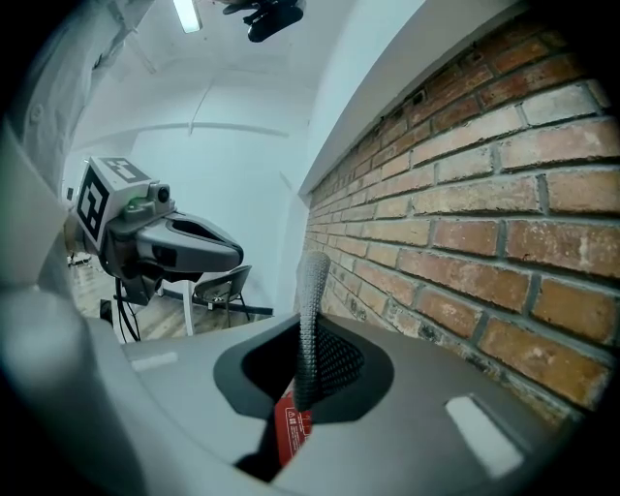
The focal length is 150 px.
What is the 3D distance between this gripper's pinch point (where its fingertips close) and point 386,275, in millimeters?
284

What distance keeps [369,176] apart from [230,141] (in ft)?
5.517

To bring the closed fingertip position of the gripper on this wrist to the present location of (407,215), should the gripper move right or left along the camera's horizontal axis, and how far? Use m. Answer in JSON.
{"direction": "right", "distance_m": 0.217}

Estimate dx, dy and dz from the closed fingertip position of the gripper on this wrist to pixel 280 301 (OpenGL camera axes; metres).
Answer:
(-0.322, -0.585, -1.392)

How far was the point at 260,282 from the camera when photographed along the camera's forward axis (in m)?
1.551

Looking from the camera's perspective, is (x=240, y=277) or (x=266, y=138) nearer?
(x=240, y=277)

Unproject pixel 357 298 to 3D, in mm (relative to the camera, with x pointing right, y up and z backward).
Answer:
(142, -169, -414)

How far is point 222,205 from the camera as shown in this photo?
139.9cm

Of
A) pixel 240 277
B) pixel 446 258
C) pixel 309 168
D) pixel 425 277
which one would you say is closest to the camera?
pixel 446 258

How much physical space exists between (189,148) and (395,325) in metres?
2.268

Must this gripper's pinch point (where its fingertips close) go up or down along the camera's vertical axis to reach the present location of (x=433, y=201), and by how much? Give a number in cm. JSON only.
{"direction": "up", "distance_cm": 12.9}

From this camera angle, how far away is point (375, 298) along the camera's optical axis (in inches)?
13.39

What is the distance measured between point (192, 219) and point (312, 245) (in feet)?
3.118

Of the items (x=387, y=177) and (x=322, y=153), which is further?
(x=322, y=153)

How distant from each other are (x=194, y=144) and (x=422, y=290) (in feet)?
7.337

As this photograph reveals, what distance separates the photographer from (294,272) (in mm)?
1485

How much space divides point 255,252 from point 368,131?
143.0 centimetres

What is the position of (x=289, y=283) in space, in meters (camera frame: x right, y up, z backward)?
(-0.227, -0.425, -1.489)

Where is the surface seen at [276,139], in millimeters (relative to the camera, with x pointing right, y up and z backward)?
(-384, 1150, -1418)

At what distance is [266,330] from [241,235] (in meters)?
1.569

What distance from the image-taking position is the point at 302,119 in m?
1.441

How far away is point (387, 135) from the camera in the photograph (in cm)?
36.3

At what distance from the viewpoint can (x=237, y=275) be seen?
1107 millimetres

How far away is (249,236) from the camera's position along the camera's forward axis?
58.26 inches

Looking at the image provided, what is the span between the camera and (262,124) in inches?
53.87

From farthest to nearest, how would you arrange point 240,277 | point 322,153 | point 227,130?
point 227,130 → point 240,277 → point 322,153

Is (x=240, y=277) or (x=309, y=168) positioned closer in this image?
(x=309, y=168)
